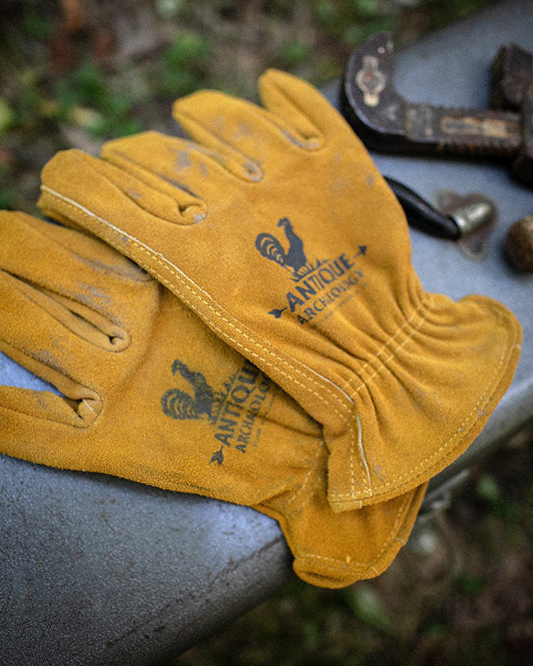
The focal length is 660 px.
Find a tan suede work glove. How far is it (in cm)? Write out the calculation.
Pixel: (302, 277)
Endpoints: (150, 132), (474, 435)
Span in the image = sqrt((474 - 150)**2 + (435 - 132)**2) = 444 px
True span ~ 23.5 cm
Distance from the camera = focal length * true span / span in the image = 660 * 23.5 / 444 = 34.9 cm
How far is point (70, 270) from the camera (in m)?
0.332
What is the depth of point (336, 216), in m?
0.368
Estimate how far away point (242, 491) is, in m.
0.336
